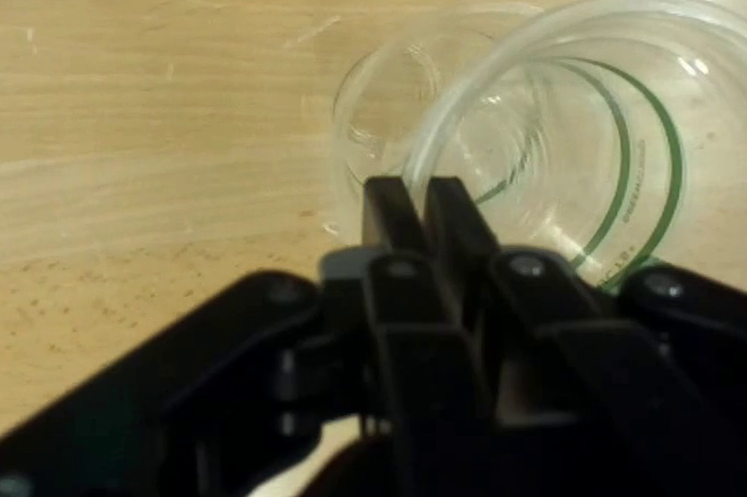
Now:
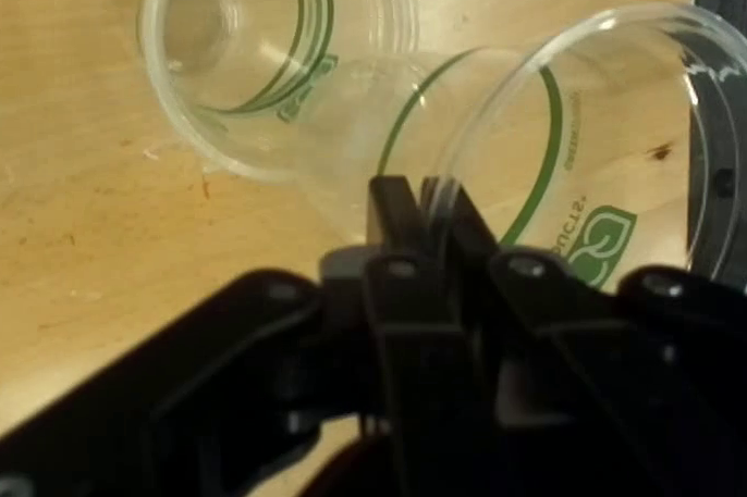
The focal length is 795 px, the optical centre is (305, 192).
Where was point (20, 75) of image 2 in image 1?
[214, 131]
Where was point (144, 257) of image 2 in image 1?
hidden
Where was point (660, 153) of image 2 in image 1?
out of view
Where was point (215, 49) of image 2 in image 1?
[412, 132]
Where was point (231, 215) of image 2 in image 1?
hidden
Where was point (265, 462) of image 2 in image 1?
on the gripper
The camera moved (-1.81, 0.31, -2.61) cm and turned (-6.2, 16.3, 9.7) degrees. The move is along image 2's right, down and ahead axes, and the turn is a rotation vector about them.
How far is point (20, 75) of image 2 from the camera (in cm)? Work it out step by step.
Match in image 1: (214, 131)
Lens distortion: small
Corrected for the turn = (214, 131) rotated by (6.2, -16.3, -9.7) degrees = (-50, 73)
Shift in x = -50 - 20 = -70 px
Pixels from centre = -50 - 305 = -355 px
Depth = (focal length * move right - pixels from centre * move ahead) / shift = (795 * (-1.81) - (-355) * (-2.61)) / (-70) = (-1438.95 - 926.55) / (-70) = -2365.5 / (-70) = 33.8 cm
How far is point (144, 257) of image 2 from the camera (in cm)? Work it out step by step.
Match in image 1: hidden, so can't triangulate
Depth ≈ 38.0 cm
